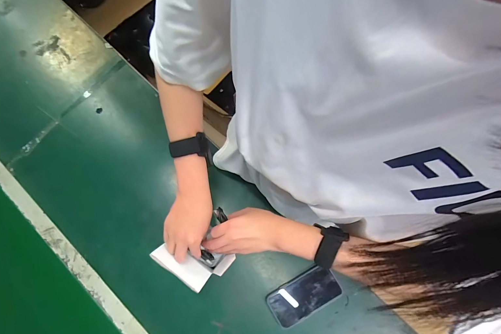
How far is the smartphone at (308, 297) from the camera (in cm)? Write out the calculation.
Opposite edges: (273, 315), (334, 276)
Real span across the view ≈ 15.1 cm
Span in the image = √((334 − 273)² + (315 − 276)²) = 72 px
Focal length ≈ 250 px
Depth = focal length × real span / span in the image = 250 × 15.1 / 72 = 52.4 cm
